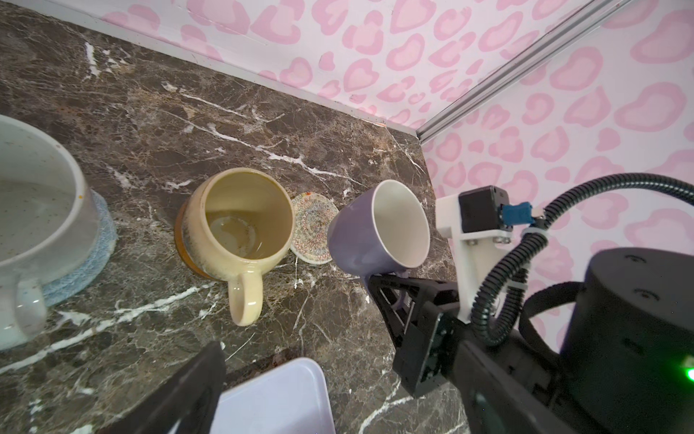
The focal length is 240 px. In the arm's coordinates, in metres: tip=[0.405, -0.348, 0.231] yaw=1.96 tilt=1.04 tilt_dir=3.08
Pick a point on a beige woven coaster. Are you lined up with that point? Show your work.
Beige woven coaster: pixel (313, 225)
Where the gripper would land if it went straight down: (211, 344)
Error right in the image ~ 0.109 m
Error up in the image ~ 0.147 m
Image right, in the arm's axes = (cos(yaw), sin(yaw)) = (cos(1.96), sin(1.96)) = (-0.379, 0.925)
Image up, in the arm's axes = (-sin(yaw), cos(yaw)) = (-0.925, -0.379)
Move = error right * image right + error up * image up = 0.109 * (-0.379, 0.925) + 0.147 * (-0.925, -0.379) = (-0.177, 0.045) m
New position = tip + move = (0.405, -0.348) + (-0.177, 0.045) = (0.228, -0.303) m
Distance to move = sqrt((-0.177)**2 + 0.045**2) = 0.183 m
Lined up (within 0.02 m)? 0.183 >= 0.02, so no
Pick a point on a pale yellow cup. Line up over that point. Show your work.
Pale yellow cup: pixel (240, 225)
Where the gripper would land if it went straight down: (211, 344)
Error right in the image ~ 0.006 m
Error up in the image ~ 0.121 m
Image right, in the arm's axes = (cos(yaw), sin(yaw)) = (cos(1.96), sin(1.96)) = (-0.379, 0.925)
Image up, in the arm's axes = (-sin(yaw), cos(yaw)) = (-0.925, -0.379)
Move = error right * image right + error up * image up = 0.006 * (-0.379, 0.925) + 0.121 * (-0.925, -0.379) = (-0.114, -0.040) m
New position = tip + move = (0.405, -0.348) + (-0.114, -0.040) = (0.291, -0.388) m
Distance to move = sqrt((-0.114)**2 + (-0.040)**2) = 0.121 m
Lined up before the move (within 0.02 m)? 0.121 >= 0.02, so no
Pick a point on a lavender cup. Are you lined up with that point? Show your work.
Lavender cup: pixel (375, 229)
Where the gripper would land if it went straight down: (211, 344)
Error right in the image ~ 0.089 m
Error up in the image ~ 0.089 m
Image right, in the arm's axes = (cos(yaw), sin(yaw)) = (cos(1.96), sin(1.96)) = (-0.379, 0.925)
Image up, in the arm's axes = (-sin(yaw), cos(yaw)) = (-0.925, -0.379)
Move = error right * image right + error up * image up = 0.089 * (-0.379, 0.925) + 0.089 * (-0.925, -0.379) = (-0.116, 0.049) m
New position = tip + move = (0.405, -0.348) + (-0.116, 0.049) = (0.289, -0.299) m
Distance to move = sqrt((-0.116)**2 + 0.049**2) = 0.126 m
Lined up (within 0.02 m)? 0.126 >= 0.02, so no
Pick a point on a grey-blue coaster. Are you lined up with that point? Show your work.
Grey-blue coaster: pixel (104, 249)
Where the gripper would land if it went straight down: (211, 344)
Error right in the image ~ -0.107 m
Error up in the image ~ 0.077 m
Image right, in the arm's axes = (cos(yaw), sin(yaw)) = (cos(1.96), sin(1.96)) = (-0.379, 0.925)
Image up, in the arm's axes = (-sin(yaw), cos(yaw)) = (-0.925, -0.379)
Move = error right * image right + error up * image up = -0.107 * (-0.379, 0.925) + 0.077 * (-0.925, -0.379) = (-0.031, -0.128) m
New position = tip + move = (0.405, -0.348) + (-0.031, -0.128) = (0.374, -0.476) m
Distance to move = sqrt((-0.031)**2 + (-0.128)**2) = 0.132 m
Lined up (within 0.02 m)? 0.132 >= 0.02, so no
